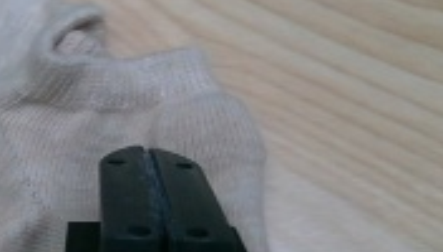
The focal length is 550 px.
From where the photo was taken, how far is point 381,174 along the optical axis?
0.134 m

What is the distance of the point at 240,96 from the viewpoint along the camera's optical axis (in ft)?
0.447

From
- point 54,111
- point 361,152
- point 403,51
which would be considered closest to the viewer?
point 54,111

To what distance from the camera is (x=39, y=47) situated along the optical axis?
0.360 ft

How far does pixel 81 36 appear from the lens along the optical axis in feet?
0.383

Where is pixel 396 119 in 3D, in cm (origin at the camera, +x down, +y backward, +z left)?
(-0.1, -14.3, -4.0)

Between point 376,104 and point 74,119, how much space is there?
7.6 centimetres

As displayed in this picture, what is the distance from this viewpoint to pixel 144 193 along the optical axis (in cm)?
8.4

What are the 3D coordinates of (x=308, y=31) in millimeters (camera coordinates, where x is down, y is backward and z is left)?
(-24, -152, -21)

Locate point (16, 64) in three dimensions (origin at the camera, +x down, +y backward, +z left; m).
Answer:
(-0.013, -0.110, 0.043)

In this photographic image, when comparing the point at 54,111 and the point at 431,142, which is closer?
the point at 54,111

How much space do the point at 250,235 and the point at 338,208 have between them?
0.030 m

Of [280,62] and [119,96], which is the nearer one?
[119,96]

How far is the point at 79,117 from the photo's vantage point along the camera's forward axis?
0.346ft

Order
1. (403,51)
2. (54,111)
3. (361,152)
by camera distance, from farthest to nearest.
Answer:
1. (403,51)
2. (361,152)
3. (54,111)

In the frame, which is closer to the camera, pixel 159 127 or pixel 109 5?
pixel 159 127

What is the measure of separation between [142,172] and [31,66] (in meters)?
0.035

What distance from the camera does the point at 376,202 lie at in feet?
0.424

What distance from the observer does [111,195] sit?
3.23 inches

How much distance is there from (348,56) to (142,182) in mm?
81

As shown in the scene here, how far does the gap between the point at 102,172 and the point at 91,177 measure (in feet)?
0.033

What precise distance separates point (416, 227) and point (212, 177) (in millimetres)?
51

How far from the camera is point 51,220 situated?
0.298 ft
